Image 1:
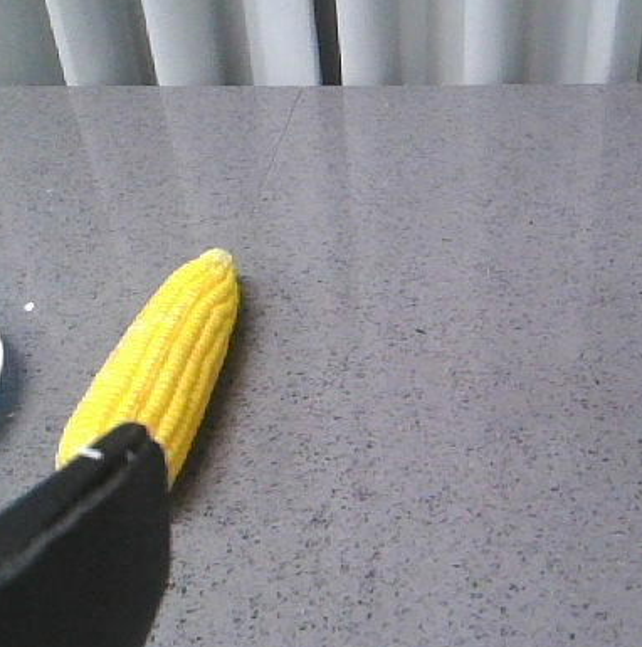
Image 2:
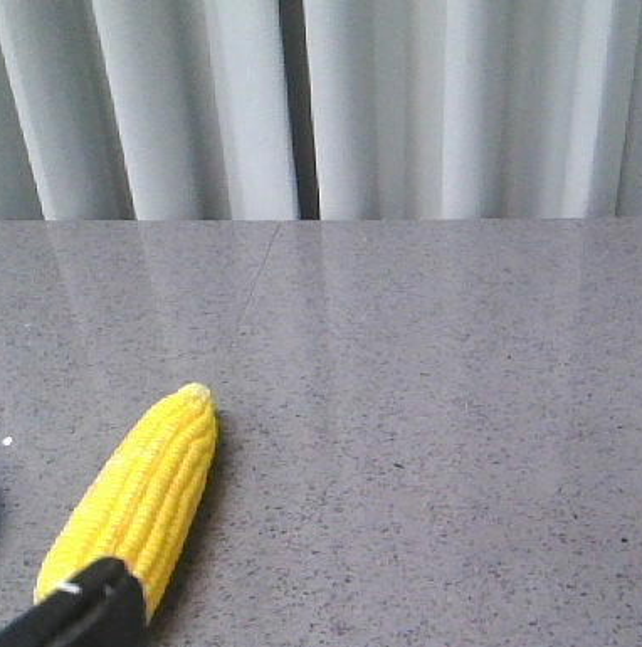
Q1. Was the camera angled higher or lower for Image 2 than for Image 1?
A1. Higher.

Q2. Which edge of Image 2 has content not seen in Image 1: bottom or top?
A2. Top.

